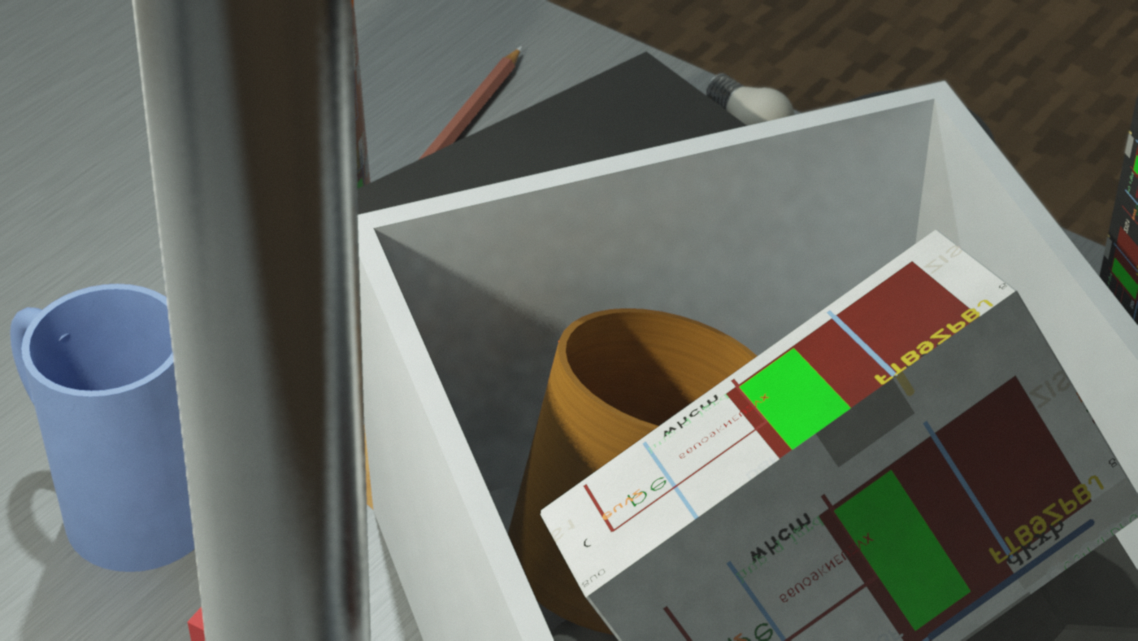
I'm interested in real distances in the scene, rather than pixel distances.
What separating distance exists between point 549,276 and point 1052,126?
5.734 ft

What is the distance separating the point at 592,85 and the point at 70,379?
323mm

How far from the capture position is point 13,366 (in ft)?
3.44

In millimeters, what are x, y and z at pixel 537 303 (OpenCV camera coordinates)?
(-13, -7, 914)

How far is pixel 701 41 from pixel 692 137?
160.2cm

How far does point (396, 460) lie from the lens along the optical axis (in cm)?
87.8

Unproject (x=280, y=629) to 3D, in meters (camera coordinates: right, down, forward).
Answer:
(-0.070, 0.075, 0.533)

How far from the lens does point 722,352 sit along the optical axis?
90.2cm

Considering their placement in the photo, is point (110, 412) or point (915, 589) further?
point (110, 412)

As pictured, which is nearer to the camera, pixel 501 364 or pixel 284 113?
pixel 284 113

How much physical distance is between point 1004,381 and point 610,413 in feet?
0.65

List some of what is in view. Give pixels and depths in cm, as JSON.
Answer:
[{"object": "bulb", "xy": [749, 101], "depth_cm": 114.5}]

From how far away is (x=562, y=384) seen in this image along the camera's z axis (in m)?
0.85

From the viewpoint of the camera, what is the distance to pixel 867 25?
106.10 inches

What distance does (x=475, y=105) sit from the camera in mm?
1178

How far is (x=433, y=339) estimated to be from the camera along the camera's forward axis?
908 mm

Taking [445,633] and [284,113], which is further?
[445,633]

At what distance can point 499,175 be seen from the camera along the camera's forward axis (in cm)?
107.3
